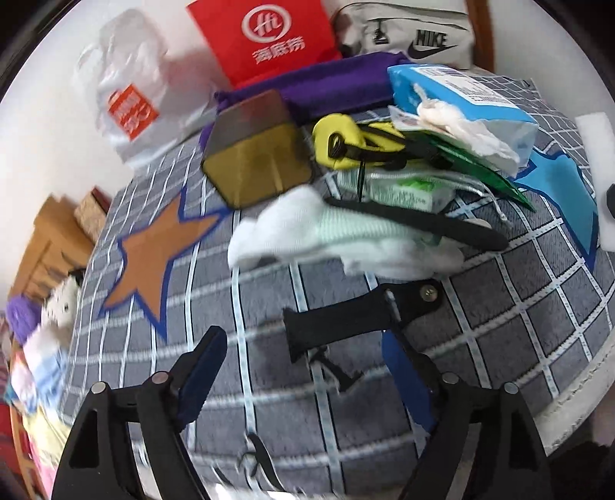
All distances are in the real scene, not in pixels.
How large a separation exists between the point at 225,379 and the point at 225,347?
0.112 feet

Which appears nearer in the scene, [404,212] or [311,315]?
[404,212]

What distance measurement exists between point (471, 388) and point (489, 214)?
0.416 feet

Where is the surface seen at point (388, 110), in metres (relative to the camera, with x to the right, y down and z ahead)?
(0.102, -0.190, 0.227)

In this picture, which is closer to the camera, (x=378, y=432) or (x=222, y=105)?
(x=378, y=432)

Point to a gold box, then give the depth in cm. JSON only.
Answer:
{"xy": [254, 165], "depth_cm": 16.8}

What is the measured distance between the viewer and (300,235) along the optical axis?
109mm

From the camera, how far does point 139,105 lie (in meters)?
0.255

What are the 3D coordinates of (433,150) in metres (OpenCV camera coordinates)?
(0.064, -0.058, 0.094)

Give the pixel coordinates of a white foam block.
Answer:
(598, 154)

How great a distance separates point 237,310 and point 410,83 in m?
0.259

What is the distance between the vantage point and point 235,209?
201mm

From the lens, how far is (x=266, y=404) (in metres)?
0.112

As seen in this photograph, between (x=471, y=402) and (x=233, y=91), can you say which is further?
(x=233, y=91)

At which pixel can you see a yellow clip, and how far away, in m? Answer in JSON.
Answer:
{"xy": [348, 139], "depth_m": 0.124}

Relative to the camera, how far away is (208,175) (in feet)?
0.543

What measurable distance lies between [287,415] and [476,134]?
18.5cm

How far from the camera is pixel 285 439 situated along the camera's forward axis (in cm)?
9.8

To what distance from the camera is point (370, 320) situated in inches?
4.78

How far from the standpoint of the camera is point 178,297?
6.60 inches
